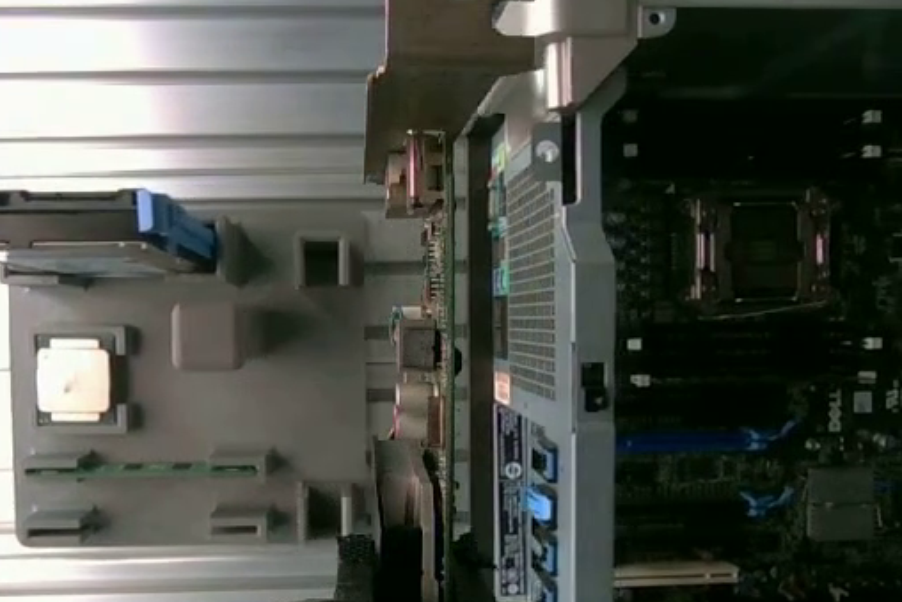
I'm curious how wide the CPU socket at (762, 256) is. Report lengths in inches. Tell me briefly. Roughly 3.4 inches.
